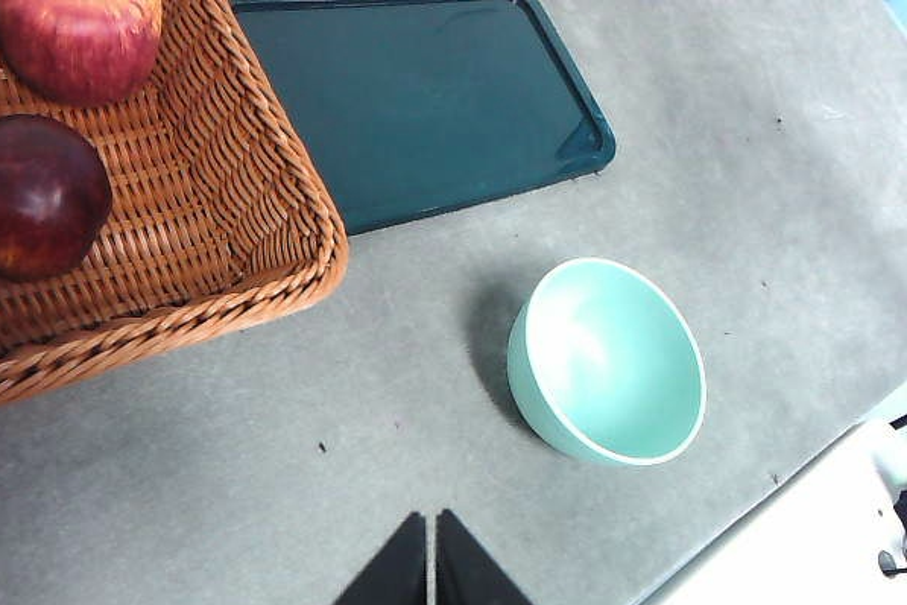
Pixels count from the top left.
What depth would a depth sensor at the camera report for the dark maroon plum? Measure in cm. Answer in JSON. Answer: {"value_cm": 25.6}
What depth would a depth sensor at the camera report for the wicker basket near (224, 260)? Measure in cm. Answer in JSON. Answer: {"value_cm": 34.8}
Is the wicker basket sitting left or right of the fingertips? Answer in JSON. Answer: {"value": "left"}
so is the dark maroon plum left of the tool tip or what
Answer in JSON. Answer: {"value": true}
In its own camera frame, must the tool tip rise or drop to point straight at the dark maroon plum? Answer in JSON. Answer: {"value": "up"}
